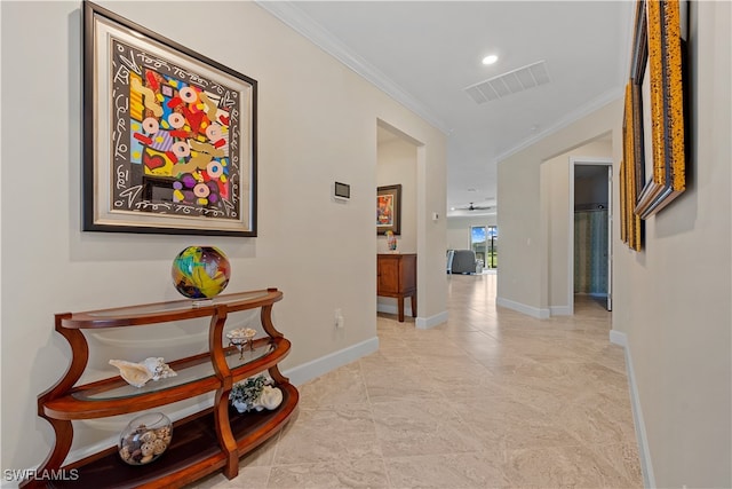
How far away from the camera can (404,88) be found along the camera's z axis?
3.19 metres

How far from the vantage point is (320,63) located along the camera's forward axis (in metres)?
2.43

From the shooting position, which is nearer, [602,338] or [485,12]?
[485,12]

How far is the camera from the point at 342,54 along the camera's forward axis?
2.55m

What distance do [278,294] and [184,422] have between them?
0.75 meters

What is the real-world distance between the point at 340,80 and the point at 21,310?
2.37 meters

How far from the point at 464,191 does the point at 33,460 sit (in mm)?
9031

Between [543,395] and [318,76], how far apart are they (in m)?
2.72

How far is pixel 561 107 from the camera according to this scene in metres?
3.54

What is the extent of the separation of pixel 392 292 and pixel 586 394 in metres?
2.25

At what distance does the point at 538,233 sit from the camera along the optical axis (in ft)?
14.7

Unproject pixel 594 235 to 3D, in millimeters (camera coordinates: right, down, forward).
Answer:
(4297, -172, 6047)

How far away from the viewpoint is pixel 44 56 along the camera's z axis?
1.24 meters

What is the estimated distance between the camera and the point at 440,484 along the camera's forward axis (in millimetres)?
1317

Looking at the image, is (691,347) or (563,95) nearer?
(691,347)

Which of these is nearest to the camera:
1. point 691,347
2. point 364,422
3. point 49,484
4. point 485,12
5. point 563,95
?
point 691,347

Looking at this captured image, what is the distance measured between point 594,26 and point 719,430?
8.78 ft

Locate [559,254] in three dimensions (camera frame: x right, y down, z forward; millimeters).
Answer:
(2813, 149, 4660)

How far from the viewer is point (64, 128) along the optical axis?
1.28 metres

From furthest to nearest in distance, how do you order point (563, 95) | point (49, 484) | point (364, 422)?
1. point (563, 95)
2. point (364, 422)
3. point (49, 484)

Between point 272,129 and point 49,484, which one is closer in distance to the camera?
point 49,484

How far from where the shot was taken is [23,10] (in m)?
1.20

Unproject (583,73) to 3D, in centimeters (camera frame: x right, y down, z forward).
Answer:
(194, -152, 286)
